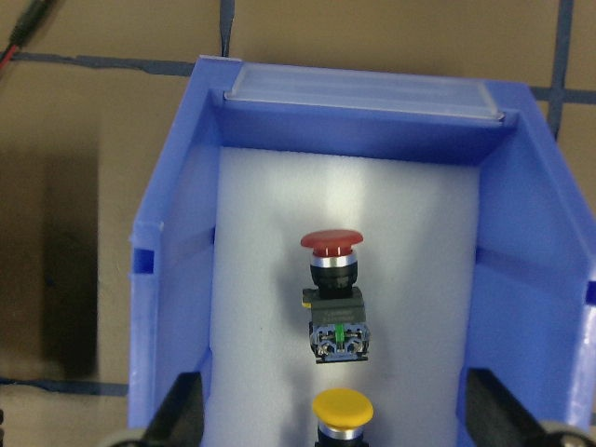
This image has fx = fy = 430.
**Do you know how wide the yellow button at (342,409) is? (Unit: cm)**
around 3.7cm

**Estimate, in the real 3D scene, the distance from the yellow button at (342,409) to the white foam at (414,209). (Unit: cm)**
around 13.5cm

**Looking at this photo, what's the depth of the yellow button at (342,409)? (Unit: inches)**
around 10.6in

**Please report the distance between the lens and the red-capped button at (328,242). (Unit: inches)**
around 10.1in

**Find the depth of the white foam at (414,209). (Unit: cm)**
around 28.5cm

